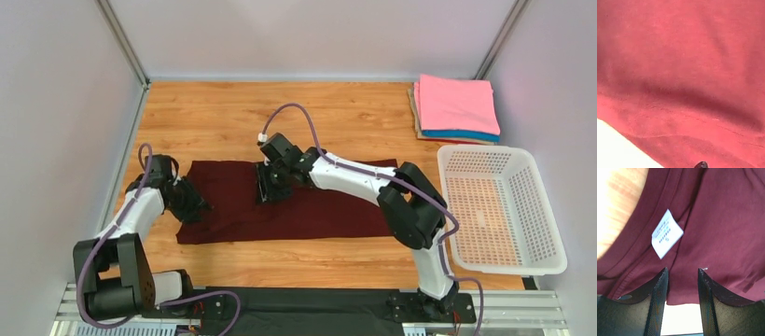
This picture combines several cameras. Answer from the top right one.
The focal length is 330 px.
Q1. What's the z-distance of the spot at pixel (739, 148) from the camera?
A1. 20.1 cm

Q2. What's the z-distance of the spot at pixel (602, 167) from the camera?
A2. 31.6 cm

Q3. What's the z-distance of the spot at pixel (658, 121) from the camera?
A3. 21.0 cm

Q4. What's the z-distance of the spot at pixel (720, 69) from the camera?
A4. 19.3 cm

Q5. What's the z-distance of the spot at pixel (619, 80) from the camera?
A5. 24.2 cm

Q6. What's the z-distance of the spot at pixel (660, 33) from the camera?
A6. 21.6 cm

